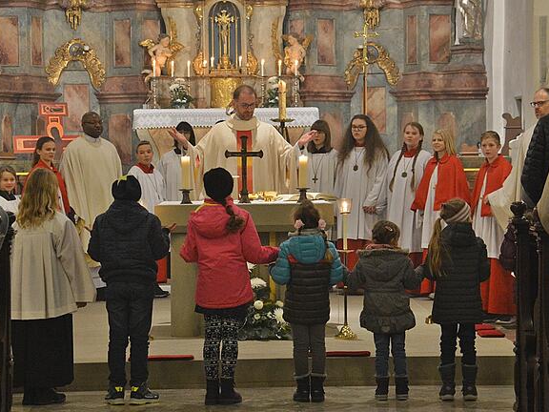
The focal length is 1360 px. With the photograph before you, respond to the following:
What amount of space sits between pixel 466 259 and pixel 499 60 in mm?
10712

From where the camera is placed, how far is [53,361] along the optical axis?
881 cm

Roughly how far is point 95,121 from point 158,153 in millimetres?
5729

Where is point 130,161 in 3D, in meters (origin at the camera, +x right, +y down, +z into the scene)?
(-2.17, -0.67, 20.44)

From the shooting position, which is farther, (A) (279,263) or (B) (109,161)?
(B) (109,161)

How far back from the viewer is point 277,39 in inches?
808

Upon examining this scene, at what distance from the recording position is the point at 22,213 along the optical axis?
898 centimetres

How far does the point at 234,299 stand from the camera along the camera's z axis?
28.6 ft

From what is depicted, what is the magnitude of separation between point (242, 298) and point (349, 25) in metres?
12.7

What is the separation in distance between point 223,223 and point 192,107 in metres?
11.1

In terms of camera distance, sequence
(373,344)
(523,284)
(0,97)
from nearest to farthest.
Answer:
(523,284)
(373,344)
(0,97)

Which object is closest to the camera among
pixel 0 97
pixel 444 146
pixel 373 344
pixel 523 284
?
pixel 523 284

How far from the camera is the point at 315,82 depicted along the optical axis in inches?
812

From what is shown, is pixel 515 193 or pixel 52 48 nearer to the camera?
pixel 515 193

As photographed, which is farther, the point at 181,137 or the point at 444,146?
the point at 444,146

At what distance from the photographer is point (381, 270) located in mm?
8808

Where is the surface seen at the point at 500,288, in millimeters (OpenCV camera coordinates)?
(1949, 710, 11713)

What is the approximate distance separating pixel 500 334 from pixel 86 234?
4589mm

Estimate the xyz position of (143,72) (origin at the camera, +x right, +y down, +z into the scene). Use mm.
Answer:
(-1971, -2014, 20428)

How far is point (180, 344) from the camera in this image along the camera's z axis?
404 inches

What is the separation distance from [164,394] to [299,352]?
1.12 metres

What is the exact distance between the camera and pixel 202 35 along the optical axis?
2028 centimetres

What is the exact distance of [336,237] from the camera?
51.4 feet
